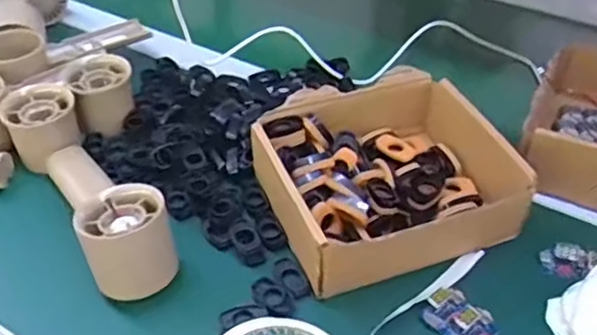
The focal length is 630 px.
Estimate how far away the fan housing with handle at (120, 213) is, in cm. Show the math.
Endpoints: (75, 144), (143, 299)
Actual size: about 12.4 cm
Size in the image = sqrt((143 - 75)^2 + (299 - 144)^2) = 169 px
Distance = focal length * actual size / size in the image = 630 * 12.4 / 169 = 46.2 cm
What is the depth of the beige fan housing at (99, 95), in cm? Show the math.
Endpoints: (104, 53), (104, 135)
Actual size: about 7.3 cm
Size in the image = 135 - 53 = 82 px
Distance = focal length * actual size / size in the image = 630 * 7.3 / 82 = 56.1 cm
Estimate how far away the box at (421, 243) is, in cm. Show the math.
Endpoints: (274, 212), (507, 140)
Actual size: about 18.6 cm
Size in the image = sqrt((507 - 274)^2 + (212 - 140)^2) = 244 px
Distance = focal length * actual size / size in the image = 630 * 18.6 / 244 = 48.0 cm
